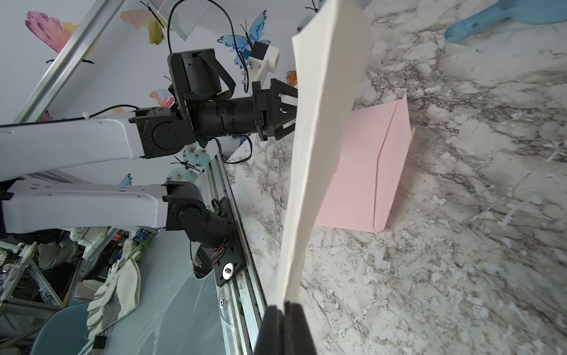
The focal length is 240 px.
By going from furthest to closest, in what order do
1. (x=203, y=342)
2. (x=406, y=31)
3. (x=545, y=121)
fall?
(x=406, y=31), (x=203, y=342), (x=545, y=121)

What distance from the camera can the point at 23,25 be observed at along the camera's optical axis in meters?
0.462

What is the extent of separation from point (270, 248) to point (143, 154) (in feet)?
0.800

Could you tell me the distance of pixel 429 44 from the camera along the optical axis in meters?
0.430

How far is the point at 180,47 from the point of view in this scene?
590mm

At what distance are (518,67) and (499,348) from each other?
310 millimetres

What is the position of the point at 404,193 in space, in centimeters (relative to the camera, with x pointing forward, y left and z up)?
(32.2, -16.1, -2.0)

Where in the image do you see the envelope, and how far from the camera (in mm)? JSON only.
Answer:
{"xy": [365, 171], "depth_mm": 373}

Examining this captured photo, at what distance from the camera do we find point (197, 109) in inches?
13.79

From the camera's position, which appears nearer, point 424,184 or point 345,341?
point 345,341

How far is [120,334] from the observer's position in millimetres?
570

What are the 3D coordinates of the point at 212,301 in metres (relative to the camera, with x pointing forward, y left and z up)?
(0.436, 0.133, -0.216)

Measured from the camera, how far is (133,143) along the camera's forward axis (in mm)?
310

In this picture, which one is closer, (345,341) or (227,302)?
(345,341)

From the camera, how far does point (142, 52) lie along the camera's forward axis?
561 mm

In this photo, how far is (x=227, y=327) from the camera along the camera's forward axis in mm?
384

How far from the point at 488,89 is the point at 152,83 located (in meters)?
0.670

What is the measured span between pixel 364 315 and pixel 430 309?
0.069 meters

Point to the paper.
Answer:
(322, 138)
